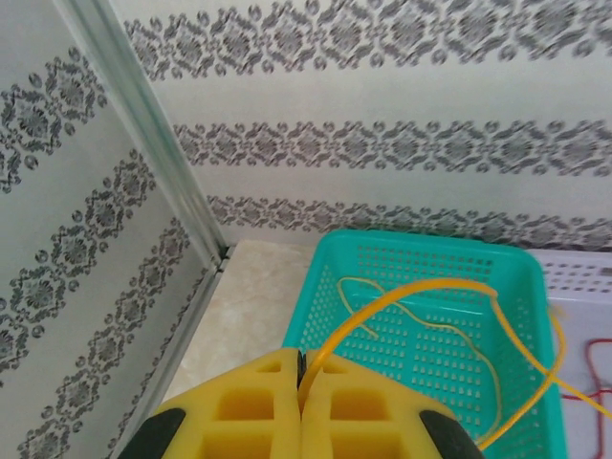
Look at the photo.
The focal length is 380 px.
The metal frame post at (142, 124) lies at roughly 49.1 cm from the camera.
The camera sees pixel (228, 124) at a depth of 49.2 cm.
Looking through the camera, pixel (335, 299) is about 51.2 cm away.
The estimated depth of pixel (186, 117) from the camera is 49.9 cm.
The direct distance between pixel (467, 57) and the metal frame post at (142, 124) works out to 39.1 cm.
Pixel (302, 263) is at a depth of 61.5 cm.
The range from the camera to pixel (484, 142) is 41.5 cm.
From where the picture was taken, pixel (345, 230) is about 50.4 cm away.
